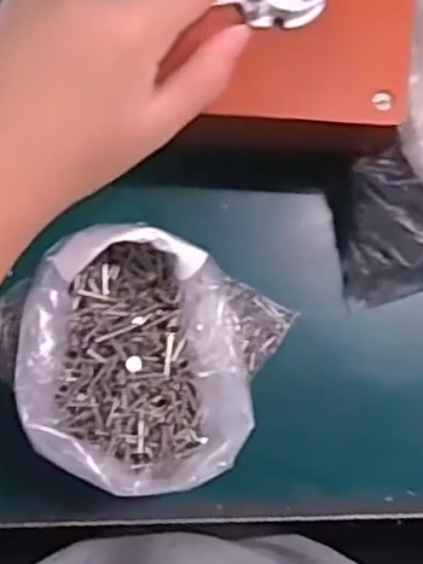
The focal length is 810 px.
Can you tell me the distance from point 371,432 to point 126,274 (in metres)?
0.15

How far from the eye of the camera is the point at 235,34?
32.7 cm

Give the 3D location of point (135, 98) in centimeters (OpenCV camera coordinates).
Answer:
(-2.8, -6.6, 30.2)

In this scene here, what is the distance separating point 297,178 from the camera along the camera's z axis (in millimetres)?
400

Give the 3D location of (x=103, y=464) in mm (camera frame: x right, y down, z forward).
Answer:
(-46, 78, 338)

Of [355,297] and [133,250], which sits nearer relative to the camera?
[133,250]

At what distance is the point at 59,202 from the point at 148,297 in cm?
6.8

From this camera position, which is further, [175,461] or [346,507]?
[346,507]

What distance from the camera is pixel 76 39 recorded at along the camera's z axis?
0.954 feet

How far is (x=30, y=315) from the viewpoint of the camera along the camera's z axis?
33.5 centimetres

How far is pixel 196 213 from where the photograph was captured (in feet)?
1.33

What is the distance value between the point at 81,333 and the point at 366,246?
5.50 inches

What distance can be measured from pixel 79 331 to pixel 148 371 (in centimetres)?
3.5

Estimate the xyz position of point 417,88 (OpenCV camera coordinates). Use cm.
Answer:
(8.5, -8.0, 36.0)

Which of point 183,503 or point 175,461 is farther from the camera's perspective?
point 183,503

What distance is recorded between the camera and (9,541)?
0.59 meters

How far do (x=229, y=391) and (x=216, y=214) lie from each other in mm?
102

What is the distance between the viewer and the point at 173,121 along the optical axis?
319 mm

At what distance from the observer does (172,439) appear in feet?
1.16

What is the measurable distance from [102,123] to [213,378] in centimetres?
11.8

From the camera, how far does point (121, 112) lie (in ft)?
0.99
